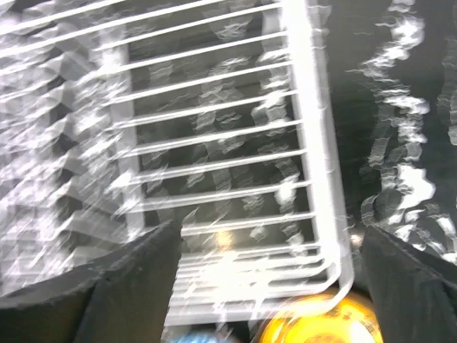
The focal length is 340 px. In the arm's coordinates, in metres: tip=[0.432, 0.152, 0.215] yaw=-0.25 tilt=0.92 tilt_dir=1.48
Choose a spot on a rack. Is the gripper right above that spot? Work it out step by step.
Rack: at (208, 148)
Where the gripper would land: (313, 212)
Offset right in the picture ≈ -0.114 m
Offset up in the picture ≈ 0.069 m
Picture right, in the arm's axes = (cos(yaw), sin(yaw)) = (cos(-0.25), sin(-0.25)) = (0.969, -0.247)
Picture up, in the arm's axes = (-sin(yaw), cos(yaw)) = (0.247, 0.969)
Move = offset right × picture right + offset up × picture up = -0.114 × (0.969, -0.247) + 0.069 × (0.247, 0.969) = (-0.093, 0.095) m
New position = tip + move = (0.432, 0.152) + (-0.093, 0.095) = (0.339, 0.247) m
Length of the move = √((-0.093)² + 0.095²) = 0.133 m
Lined up (within 0.02 m)? 0.133 ≥ 0.02, so no
